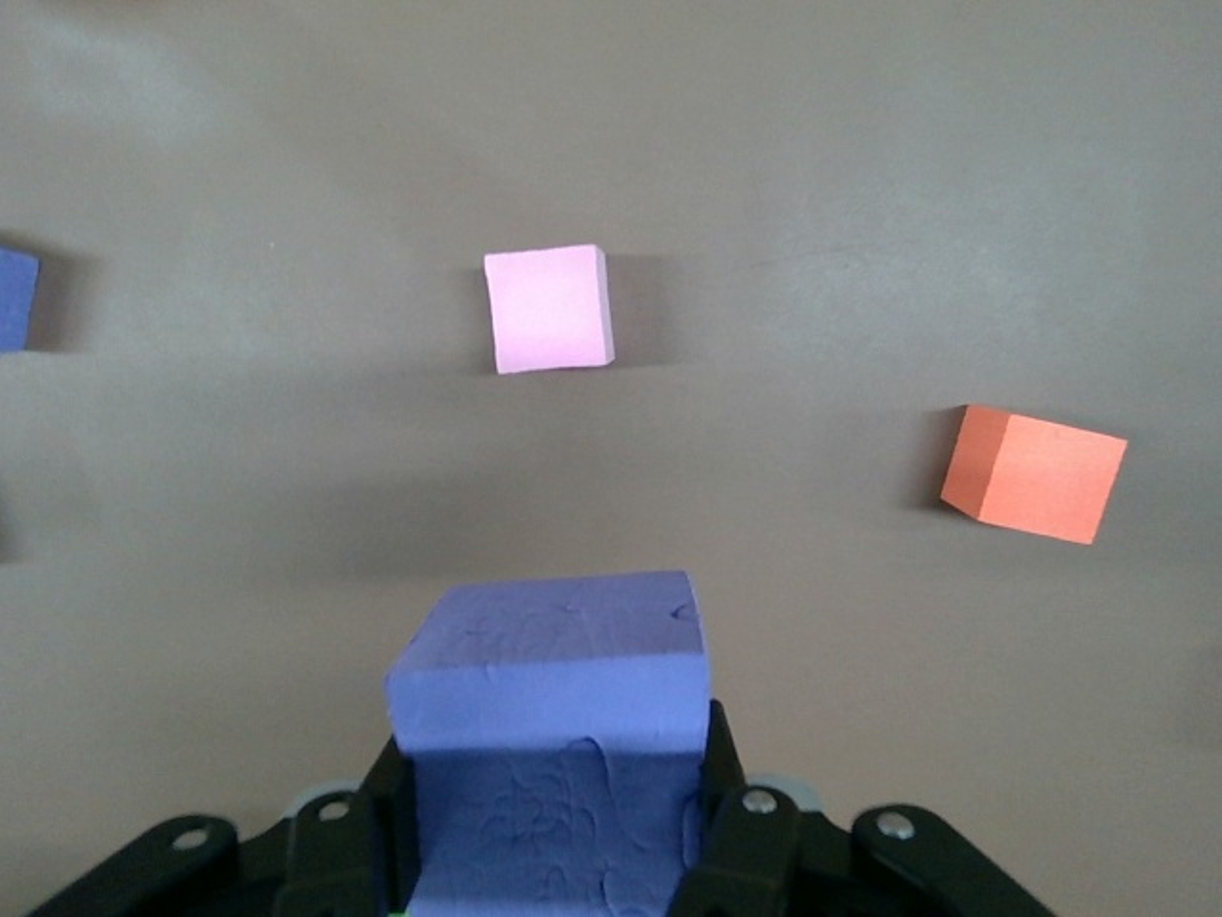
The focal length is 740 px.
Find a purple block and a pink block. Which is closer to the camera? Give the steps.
Purple block: pixel (548, 698), depth ≈ 12.5 cm
Pink block: pixel (548, 295), depth ≈ 38.5 cm
Depths: 12.5 < 38.5
Closer to the camera: purple block
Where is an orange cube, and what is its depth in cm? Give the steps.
Position in the image: (1033, 476)
Opposite edges: (1020, 528), (1045, 420)
Apparent size = √((1045 - 1020)² + (528 - 420)²) = 111 px
Physical size ≈ 5.8 cm
Depth = focal length · physical size / apparent size = 740 · 5.8 / 111 = 38.7 cm
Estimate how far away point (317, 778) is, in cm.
51.1
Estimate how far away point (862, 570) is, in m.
0.459
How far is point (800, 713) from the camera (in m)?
0.478
